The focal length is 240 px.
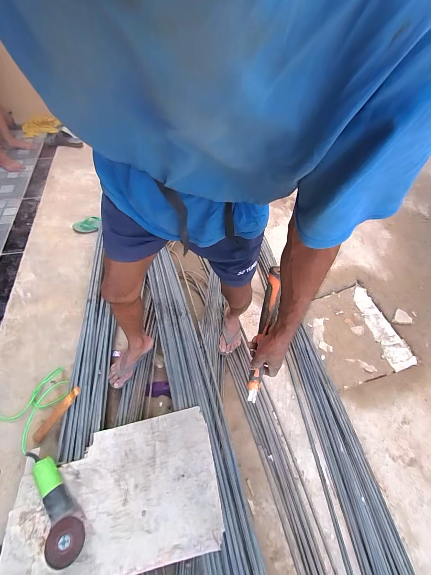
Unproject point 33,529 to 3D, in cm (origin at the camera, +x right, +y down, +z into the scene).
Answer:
(-54.4, 72.5, 73.3)

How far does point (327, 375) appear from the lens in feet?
3.822

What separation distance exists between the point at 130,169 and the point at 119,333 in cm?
94.1

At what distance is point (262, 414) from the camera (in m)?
1.053

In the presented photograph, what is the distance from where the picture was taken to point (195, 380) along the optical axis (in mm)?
1006

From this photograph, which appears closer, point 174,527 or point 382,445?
point 174,527

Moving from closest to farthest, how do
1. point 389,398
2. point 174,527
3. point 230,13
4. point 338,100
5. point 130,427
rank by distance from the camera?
point 230,13 < point 338,100 < point 174,527 < point 130,427 < point 389,398

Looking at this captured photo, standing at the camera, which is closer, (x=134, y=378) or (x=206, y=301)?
(x=134, y=378)

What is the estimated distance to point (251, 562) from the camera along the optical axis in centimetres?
75.7

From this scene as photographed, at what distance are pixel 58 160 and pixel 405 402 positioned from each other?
2844 millimetres

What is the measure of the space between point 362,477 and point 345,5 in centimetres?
131.1

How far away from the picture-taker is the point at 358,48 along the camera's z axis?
140mm

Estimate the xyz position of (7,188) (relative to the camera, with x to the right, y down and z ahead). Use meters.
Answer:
(-1.530, -0.728, 1.803)

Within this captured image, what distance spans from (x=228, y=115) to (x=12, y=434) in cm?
125.1

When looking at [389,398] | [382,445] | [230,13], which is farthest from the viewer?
[389,398]

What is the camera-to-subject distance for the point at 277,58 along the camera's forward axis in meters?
0.160

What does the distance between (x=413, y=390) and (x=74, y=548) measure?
1.433m

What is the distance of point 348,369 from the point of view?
1213 mm

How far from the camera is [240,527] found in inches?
31.58

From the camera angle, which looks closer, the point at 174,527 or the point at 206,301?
the point at 174,527

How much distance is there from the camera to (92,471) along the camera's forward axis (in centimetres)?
82.7

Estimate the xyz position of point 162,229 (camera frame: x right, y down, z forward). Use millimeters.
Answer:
(-116, -126, 536)

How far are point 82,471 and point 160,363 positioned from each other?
0.464 metres
